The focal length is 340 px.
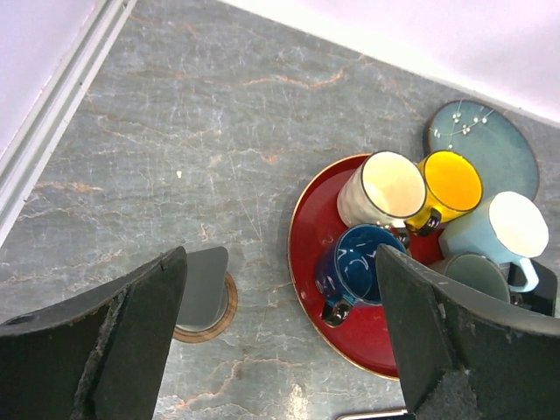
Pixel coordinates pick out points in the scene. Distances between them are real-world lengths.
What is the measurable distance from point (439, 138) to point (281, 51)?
0.297m

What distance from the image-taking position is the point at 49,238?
1.238ft

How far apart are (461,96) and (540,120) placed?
181 millimetres

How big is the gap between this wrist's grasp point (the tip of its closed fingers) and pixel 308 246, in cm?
29.9

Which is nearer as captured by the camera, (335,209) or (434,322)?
(434,322)

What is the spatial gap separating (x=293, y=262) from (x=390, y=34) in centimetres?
44.7

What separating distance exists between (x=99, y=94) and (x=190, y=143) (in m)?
0.136

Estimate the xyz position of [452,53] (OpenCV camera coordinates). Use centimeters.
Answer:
(30.1, -28.3, 60.8)

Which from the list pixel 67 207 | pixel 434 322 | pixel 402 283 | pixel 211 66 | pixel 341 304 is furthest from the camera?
pixel 211 66

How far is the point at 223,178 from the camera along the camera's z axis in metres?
0.455

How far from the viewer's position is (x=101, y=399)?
8.1cm

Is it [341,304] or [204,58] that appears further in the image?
[204,58]

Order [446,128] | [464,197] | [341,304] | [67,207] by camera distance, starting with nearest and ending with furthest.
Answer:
1. [341,304]
2. [67,207]
3. [464,197]
4. [446,128]

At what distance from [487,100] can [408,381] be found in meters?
0.696

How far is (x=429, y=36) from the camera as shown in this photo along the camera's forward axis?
1.928 feet

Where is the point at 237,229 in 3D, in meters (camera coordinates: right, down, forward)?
(-0.060, 0.023, 0.435)

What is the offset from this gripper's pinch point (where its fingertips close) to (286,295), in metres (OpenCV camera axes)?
(0.004, 0.084, 0.272)

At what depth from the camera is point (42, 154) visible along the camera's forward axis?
16.18 inches

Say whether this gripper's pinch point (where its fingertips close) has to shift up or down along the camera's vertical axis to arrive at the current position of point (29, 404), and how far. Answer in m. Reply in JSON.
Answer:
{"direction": "down", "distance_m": 0.017}

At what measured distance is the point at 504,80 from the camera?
25.06 inches

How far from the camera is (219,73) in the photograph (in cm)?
51.3

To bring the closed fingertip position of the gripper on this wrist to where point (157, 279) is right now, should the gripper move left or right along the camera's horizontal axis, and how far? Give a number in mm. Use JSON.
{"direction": "left", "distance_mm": 42}

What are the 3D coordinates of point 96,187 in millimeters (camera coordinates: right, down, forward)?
(-226, -29, 409)

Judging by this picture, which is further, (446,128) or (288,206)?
(446,128)

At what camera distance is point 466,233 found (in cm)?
42.9

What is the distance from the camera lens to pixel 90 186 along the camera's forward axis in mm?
408

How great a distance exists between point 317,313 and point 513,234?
0.813ft
